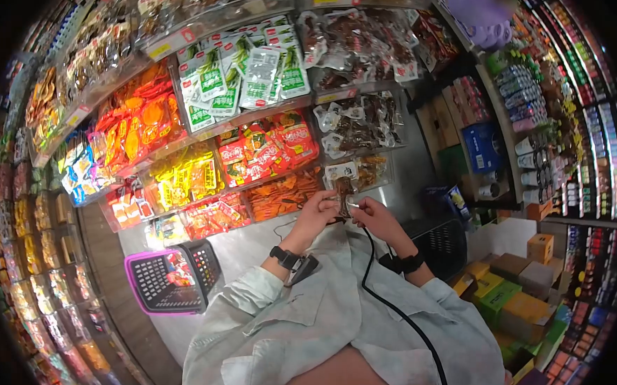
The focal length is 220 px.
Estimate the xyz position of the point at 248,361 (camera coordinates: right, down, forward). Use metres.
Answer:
(-0.058, 0.163, 0.154)

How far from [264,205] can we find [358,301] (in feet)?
2.002

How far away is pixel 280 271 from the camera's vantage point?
16.59 inches

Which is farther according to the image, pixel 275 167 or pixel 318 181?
pixel 318 181

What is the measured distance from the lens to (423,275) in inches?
15.22

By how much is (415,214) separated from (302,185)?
1.022m

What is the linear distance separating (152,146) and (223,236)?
112.6cm

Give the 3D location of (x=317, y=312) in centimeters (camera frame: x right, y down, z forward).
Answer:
(1.3, 17.4, 27.9)

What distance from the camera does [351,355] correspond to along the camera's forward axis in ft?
0.594

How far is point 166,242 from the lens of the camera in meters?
0.809

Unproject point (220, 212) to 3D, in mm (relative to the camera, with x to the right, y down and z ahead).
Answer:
(-337, 76, 776)

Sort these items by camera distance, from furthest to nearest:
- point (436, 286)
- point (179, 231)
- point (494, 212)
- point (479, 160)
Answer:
point (494, 212)
point (479, 160)
point (179, 231)
point (436, 286)

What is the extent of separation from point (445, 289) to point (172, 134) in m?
0.715

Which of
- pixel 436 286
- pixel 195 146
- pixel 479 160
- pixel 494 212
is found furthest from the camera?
pixel 494 212

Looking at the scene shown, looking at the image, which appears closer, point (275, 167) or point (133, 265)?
point (275, 167)

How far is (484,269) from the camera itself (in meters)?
1.219

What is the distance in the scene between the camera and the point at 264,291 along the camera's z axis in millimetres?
394

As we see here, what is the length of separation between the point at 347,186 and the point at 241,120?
303 mm

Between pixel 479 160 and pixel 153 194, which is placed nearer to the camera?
pixel 153 194

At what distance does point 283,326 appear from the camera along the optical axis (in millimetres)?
259

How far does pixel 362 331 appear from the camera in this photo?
21.8 centimetres

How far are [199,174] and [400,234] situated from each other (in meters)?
0.610

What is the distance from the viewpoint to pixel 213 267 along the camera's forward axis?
132.0 centimetres
